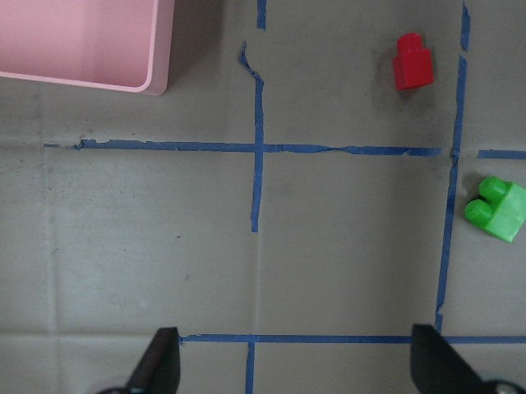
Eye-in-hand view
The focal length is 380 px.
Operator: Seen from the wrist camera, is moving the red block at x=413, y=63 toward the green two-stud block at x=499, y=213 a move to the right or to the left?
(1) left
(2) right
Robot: 2
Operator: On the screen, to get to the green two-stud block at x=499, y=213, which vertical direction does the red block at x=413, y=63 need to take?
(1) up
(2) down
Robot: 2
